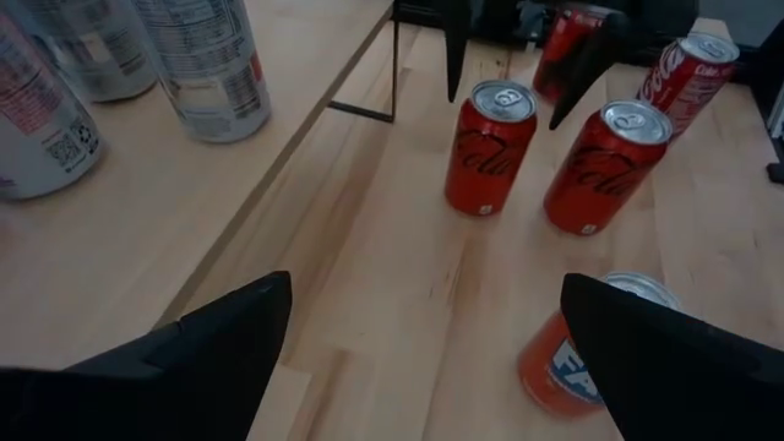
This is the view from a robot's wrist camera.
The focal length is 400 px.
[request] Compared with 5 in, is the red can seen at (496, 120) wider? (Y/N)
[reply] N
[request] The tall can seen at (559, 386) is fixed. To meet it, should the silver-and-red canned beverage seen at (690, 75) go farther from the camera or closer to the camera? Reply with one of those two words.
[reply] Closer
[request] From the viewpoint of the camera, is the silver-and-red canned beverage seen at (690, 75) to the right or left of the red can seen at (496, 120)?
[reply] Right
